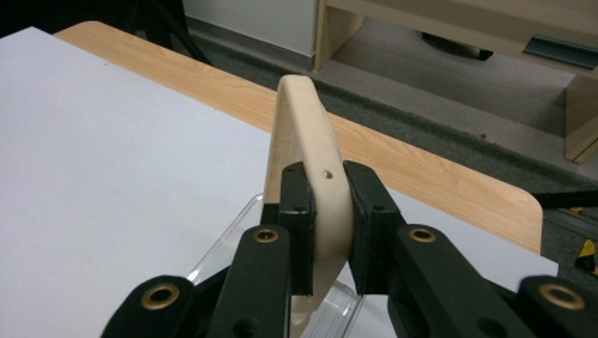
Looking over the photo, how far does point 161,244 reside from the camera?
0.906ft

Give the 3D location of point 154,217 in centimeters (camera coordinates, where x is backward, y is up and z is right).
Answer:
(-29.3, -4.8, -13.8)

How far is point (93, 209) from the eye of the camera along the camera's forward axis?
0.297 metres

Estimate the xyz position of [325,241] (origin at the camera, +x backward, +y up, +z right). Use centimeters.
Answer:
(-8.3, -2.0, 0.7)

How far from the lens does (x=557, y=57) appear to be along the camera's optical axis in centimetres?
101.0

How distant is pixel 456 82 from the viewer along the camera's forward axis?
1.538 m

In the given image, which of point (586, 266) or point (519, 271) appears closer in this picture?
point (519, 271)

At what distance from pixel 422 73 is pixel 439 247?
170.8cm

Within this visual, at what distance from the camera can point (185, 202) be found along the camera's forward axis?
12.06 inches

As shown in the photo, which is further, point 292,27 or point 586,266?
point 292,27

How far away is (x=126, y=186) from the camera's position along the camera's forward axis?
1.035 feet

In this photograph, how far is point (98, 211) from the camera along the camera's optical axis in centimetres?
29.5

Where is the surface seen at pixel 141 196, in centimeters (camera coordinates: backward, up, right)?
(-30.9, -2.9, -15.8)

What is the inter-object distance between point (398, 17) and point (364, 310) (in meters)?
1.234

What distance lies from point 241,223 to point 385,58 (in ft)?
5.268

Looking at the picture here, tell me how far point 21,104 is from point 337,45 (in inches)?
59.80

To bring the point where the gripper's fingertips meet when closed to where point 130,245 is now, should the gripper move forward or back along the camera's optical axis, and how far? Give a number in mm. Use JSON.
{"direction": "forward", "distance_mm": 162}

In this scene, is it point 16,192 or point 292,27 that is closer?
point 16,192

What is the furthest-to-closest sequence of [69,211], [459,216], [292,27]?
[292,27] → [459,216] → [69,211]

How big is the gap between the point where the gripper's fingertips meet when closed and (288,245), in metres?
0.048

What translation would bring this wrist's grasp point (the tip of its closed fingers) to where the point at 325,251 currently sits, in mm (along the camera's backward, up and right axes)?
(29, -16, -1)

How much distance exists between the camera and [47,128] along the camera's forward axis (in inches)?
14.42

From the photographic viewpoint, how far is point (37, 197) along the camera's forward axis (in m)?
0.303

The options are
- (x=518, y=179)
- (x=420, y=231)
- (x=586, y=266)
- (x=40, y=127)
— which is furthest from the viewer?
(x=518, y=179)

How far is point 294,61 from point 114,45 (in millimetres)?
1146

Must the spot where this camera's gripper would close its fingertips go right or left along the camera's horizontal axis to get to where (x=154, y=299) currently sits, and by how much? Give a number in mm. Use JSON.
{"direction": "left", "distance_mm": 35}

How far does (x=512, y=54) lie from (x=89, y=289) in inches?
52.86
